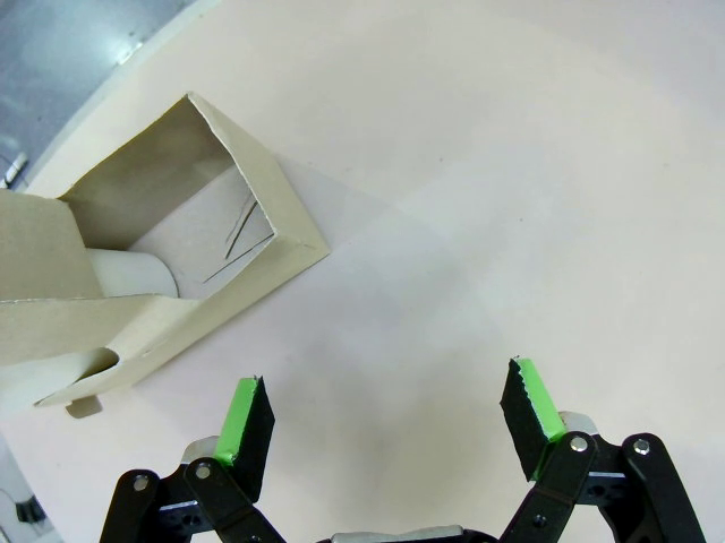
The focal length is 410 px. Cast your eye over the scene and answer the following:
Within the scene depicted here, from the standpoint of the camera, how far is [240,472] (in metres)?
0.095

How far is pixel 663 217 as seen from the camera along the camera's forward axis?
0.705 feet

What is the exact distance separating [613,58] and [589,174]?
100 mm

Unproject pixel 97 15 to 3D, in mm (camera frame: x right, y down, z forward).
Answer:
(-933, -927, 1014)

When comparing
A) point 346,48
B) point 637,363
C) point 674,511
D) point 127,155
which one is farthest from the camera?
point 346,48

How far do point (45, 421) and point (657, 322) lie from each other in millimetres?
492

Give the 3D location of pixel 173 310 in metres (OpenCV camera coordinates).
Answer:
(-0.087, 0.015, 0.176)

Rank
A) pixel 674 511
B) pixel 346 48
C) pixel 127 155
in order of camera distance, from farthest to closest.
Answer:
pixel 346 48, pixel 127 155, pixel 674 511

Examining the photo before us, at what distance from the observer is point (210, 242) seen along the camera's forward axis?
25.9cm

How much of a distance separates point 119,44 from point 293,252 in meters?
1.286

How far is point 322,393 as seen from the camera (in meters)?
0.242

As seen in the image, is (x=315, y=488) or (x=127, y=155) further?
(x=315, y=488)

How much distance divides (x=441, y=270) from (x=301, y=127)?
0.129 m

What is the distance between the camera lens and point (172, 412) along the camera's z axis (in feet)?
0.844

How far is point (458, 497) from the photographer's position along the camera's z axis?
0.225m

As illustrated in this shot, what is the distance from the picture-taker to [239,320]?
25.3 cm

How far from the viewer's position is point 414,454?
23.1 centimetres

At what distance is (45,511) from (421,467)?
38.4 centimetres

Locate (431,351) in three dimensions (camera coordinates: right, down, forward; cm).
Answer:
(4.0, 4.3, 23.4)

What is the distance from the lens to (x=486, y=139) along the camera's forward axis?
236mm

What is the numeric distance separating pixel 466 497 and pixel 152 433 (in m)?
0.222

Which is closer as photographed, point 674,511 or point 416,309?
point 674,511

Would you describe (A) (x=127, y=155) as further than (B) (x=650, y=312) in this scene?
No
